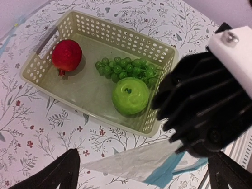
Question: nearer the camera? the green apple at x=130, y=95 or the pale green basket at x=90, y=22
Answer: green apple

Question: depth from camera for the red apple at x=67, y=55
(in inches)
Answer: 11.8

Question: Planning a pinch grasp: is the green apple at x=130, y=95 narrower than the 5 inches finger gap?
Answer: yes

